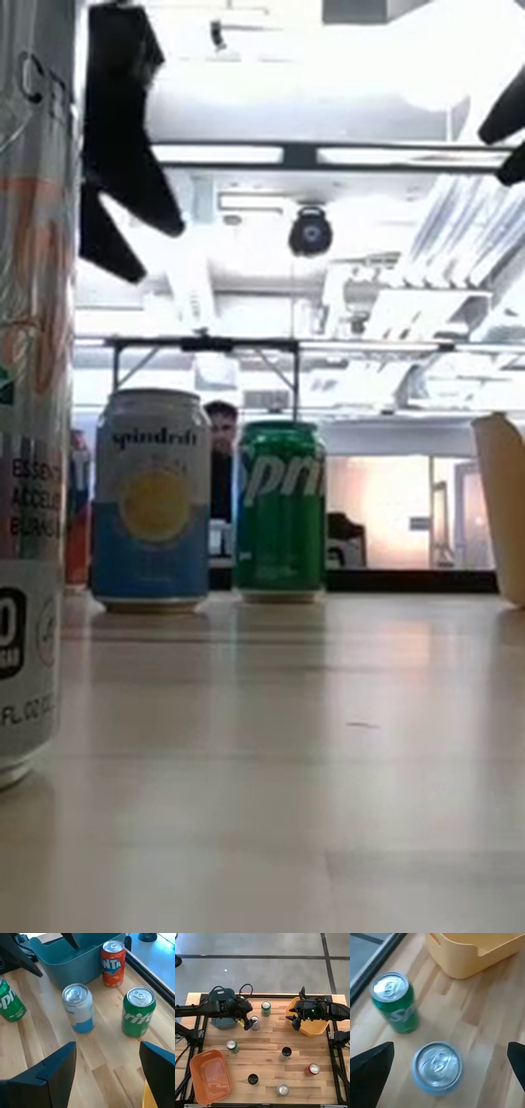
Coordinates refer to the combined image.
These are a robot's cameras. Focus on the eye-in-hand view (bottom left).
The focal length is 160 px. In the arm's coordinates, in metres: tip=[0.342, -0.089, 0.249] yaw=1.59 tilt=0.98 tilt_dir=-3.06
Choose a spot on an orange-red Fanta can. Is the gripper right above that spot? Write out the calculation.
Orange-red Fanta can: at (113, 963)
Where the gripper would land: (112, 1103)
Gap right in the picture: about 0.021 m
Gap up in the picture: about 0.313 m
Picture right, in the arm's axes = (cos(yaw), sin(yaw)) = (cos(1.59), sin(1.59)) = (-0.019, 1.000)
Picture up, in the arm's axes = (-sin(yaw), cos(yaw)) = (-1.000, -0.019)
Move = gap right * picture right + gap up * picture up = 0.021 * (-0.019, 1.000) + 0.313 * (-1.000, -0.019) = (-0.313, 0.015) m
Target = tip + move = (0.342, -0.089) + (-0.313, 0.015) = (0.029, -0.074) m
Length of the move = sqrt((-0.313)^2 + 0.015^2) = 0.313 m
Lined up (within 0.02 m)? 0.313 >= 0.02, so no
